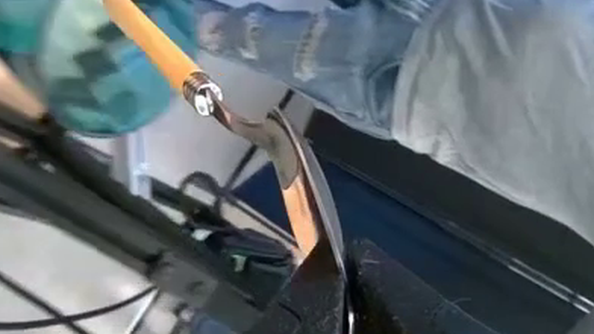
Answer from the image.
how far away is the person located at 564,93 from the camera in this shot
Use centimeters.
60.3 centimeters
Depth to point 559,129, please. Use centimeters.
61.4 centimeters
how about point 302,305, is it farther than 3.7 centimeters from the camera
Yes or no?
Yes
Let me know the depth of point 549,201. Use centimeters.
65.4 centimeters
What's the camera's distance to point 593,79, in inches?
22.9 inches
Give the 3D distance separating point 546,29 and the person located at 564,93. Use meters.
0.084 meters
